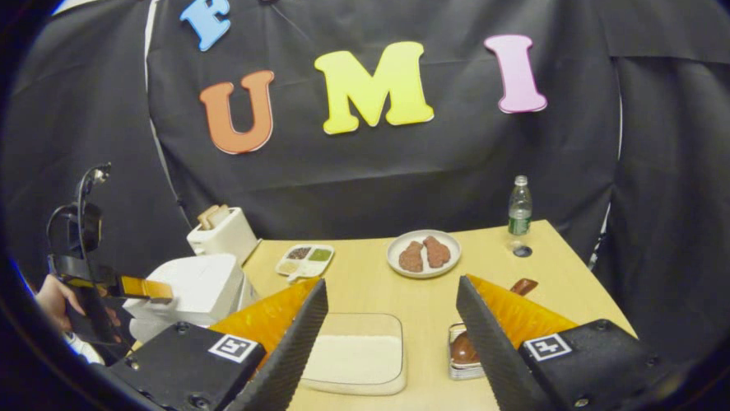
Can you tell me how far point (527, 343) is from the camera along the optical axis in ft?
0.218

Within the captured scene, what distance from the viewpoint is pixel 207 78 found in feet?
2.470

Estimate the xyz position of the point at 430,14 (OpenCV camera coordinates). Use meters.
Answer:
(0.200, -0.708, 0.635)

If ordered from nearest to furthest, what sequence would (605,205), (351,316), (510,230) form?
(351,316)
(510,230)
(605,205)

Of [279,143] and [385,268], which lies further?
[279,143]

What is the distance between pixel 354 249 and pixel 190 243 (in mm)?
515

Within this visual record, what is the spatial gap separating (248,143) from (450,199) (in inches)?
29.15

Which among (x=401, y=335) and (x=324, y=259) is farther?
(x=324, y=259)

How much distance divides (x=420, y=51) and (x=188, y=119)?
0.903 m

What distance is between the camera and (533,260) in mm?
557

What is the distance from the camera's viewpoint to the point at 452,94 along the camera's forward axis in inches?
28.69

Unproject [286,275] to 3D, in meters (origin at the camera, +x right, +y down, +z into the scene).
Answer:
(-0.224, 0.228, 0.710)

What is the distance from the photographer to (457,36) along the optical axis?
652mm

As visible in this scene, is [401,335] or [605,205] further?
[605,205]

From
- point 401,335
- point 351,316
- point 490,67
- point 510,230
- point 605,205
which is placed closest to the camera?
point 401,335

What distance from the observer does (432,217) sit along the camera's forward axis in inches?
34.52

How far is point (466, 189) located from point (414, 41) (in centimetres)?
58.2

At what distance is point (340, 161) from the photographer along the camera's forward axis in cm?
85.8

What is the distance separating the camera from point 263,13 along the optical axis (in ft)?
2.160

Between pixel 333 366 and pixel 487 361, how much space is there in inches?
16.46

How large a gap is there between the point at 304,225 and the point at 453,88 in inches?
29.15

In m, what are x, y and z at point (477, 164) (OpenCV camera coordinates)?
(0.363, -0.146, 0.789)

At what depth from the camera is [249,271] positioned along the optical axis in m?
0.748
